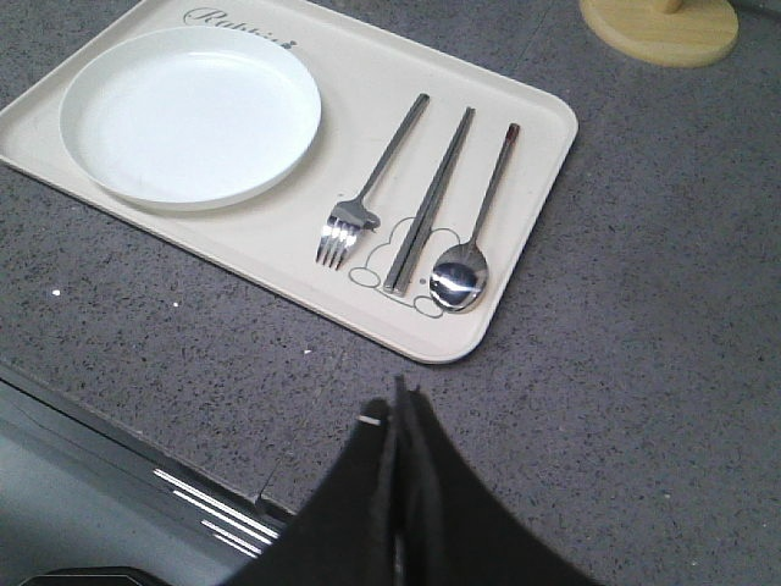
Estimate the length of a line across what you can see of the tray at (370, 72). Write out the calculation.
True size ~ 37.5 cm
Edges: (85, 46), (523, 246)
Apparent size = sqrt((523 - 85)**2 + (246 - 46)**2) = 482 px
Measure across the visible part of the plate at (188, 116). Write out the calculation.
True size ~ 18.4 cm
Edges: (60, 117), (319, 117)
Apparent size = 319 - 60 = 259 px
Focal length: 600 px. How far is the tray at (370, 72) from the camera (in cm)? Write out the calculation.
Distance from the camera = focal length * true size / apparent size = 600 * 37.5 / 482 = 46.7 cm
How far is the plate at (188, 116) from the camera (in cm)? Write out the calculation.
Distance from the camera = focal length * true size / apparent size = 600 * 18.4 / 259 = 42.6 cm
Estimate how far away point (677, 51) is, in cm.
53.8
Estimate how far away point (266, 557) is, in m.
0.066
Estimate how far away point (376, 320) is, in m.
0.379
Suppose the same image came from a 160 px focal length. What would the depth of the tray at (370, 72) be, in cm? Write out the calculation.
Distance from the camera = focal length * true size / apparent size = 160 * 37.5 / 482 = 12.4 cm
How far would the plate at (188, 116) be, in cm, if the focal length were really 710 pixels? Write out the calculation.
Distance from the camera = focal length * true size / apparent size = 710 * 18.4 / 259 = 50.4 cm
